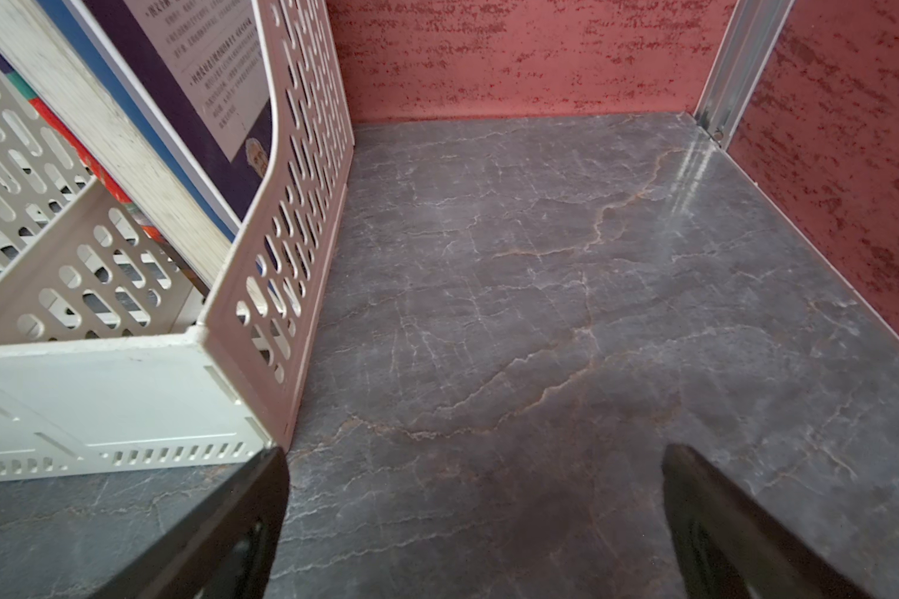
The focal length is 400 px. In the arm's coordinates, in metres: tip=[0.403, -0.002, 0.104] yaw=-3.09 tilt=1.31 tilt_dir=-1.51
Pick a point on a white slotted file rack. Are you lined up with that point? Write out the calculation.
White slotted file rack: at (93, 266)
Spot straight below the gripper: (475, 573)
Offset right in the picture ≈ -0.187 m
Offset up in the picture ≈ 0.102 m
Picture right, in the arm's axes = (cos(yaw), sin(yaw)) = (cos(-3.09), sin(-3.09)) = (-0.999, -0.052)
Picture up, in the arm's axes = (-sin(yaw), cos(yaw)) = (0.052, -0.999)
Move = offset right · picture right + offset up · picture up = -0.187 · (-0.999, -0.052) + 0.102 · (0.052, -0.999) = (0.192, -0.092) m
New position = tip + move = (0.403, -0.002) + (0.192, -0.092) = (0.595, -0.094) m
Distance to move = √(0.192² + (-0.092)²) = 0.213 m
Lined up (within 0.02 m)? 0.213 ≥ 0.02, so no
